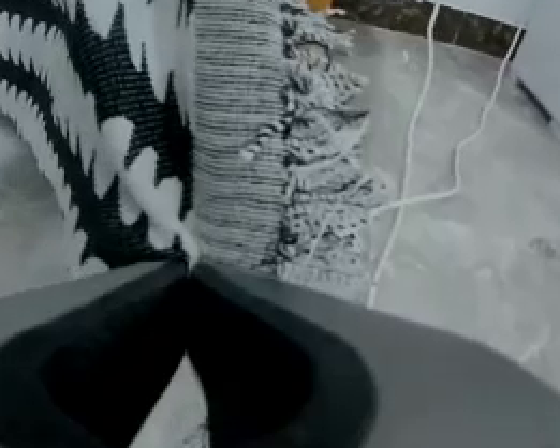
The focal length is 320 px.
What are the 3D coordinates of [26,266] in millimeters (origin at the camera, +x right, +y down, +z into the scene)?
(-223, 56, 251)

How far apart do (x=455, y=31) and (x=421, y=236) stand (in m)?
0.707

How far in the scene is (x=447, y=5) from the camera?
2.294ft

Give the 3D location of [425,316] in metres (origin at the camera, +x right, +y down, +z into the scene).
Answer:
(0.136, 0.090, 0.322)

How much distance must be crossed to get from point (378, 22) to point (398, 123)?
45.2 cm

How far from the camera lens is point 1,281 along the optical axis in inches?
9.32

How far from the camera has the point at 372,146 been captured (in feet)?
1.481

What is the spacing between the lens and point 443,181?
0.436 m

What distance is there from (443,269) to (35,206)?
428mm

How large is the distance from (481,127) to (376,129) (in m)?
0.228

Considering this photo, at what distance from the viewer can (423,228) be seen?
0.381 m

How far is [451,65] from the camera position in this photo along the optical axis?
27.48 inches

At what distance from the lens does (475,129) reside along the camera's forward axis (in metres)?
0.536

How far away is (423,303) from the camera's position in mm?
330

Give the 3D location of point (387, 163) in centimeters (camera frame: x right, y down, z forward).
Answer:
(14.3, -7.3, 43.5)

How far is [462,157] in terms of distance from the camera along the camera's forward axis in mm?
478
